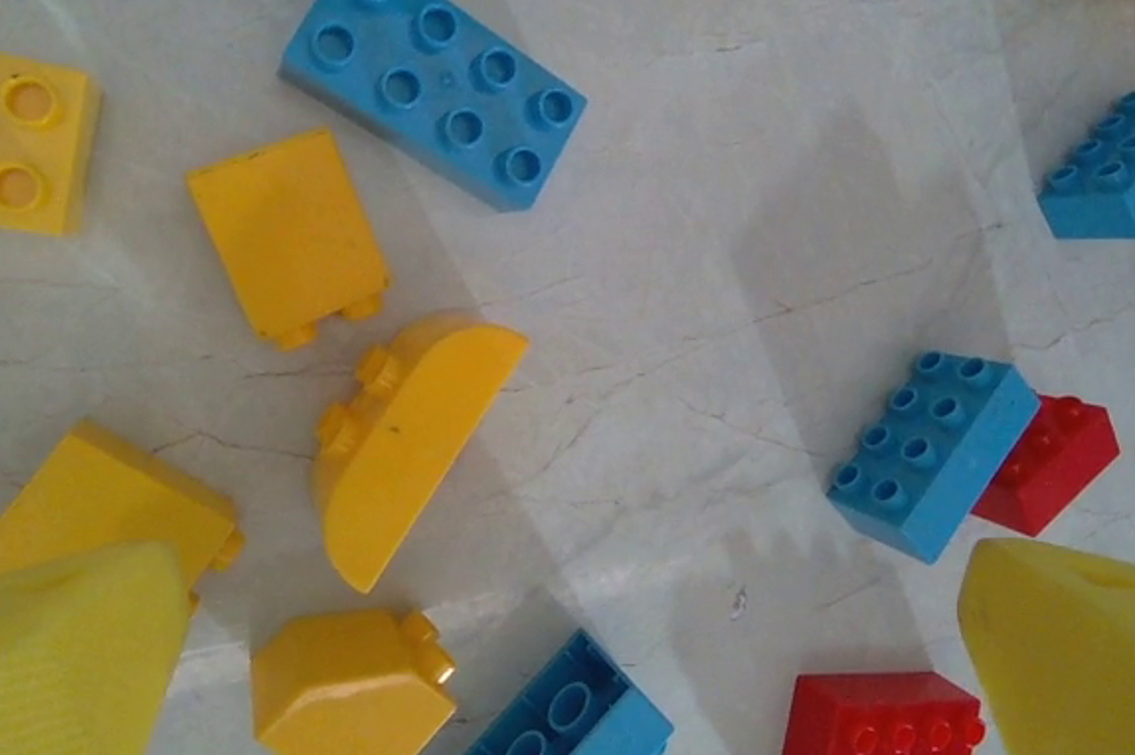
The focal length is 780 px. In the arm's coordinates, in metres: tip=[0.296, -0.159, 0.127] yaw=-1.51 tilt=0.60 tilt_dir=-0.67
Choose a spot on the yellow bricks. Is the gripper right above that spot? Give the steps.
Yellow bricks: pixel (291, 234)
Going straight down, the gripper lands at: (415, 450)
Error right in the image ≈ -0.023 m
Error up in the image ≈ 0.045 m
Image right, in the arm's axes = (cos(yaw), sin(yaw)) = (cos(-1.51), sin(-1.51)) = (0.061, -0.998)
Image up, in the arm's axes = (-sin(yaw), cos(yaw)) = (0.998, 0.061)
Move = error right × image right + error up × image up = -0.023 × (0.061, -0.998) + 0.045 × (0.998, 0.061) = (0.044, 0.026) m
Target = tip + move = (0.296, -0.159) + (0.044, 0.026) = (0.340, -0.133) m
Distance to move = √(0.044² + 0.026²) = 0.051 m
Lined up (within 0.02 m)? 0.051 ≥ 0.02, so no
